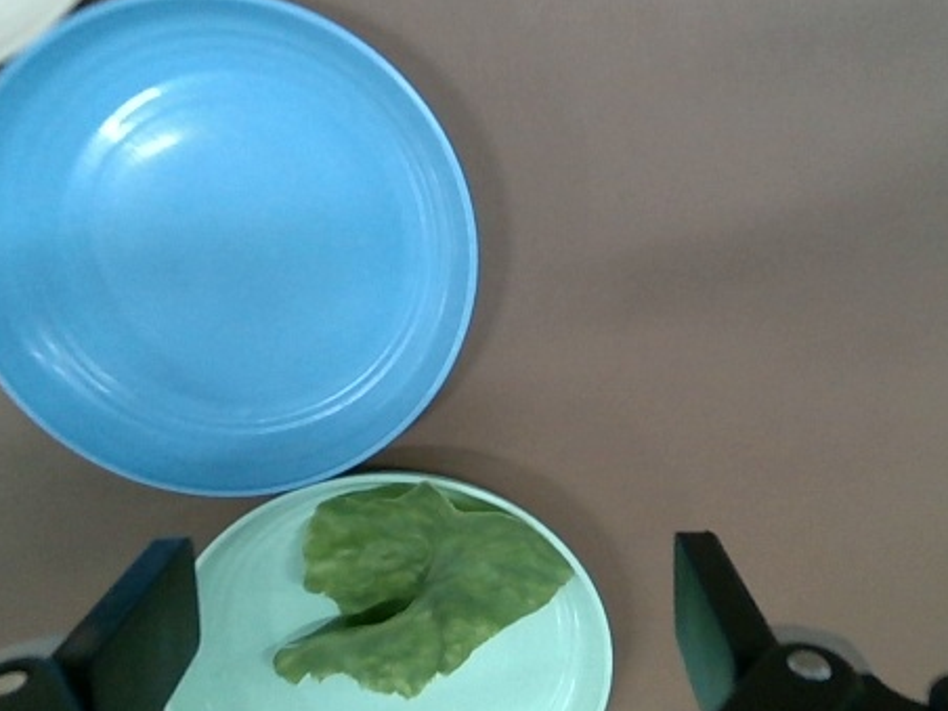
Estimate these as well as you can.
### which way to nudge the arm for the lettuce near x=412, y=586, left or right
left

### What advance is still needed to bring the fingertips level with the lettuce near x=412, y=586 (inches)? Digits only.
7.4

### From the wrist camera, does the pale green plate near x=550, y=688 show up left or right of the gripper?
right

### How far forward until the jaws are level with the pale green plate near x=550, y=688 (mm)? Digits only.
193

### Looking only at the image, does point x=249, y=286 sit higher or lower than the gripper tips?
higher

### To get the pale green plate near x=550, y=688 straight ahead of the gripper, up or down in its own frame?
down

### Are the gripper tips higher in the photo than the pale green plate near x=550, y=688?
yes

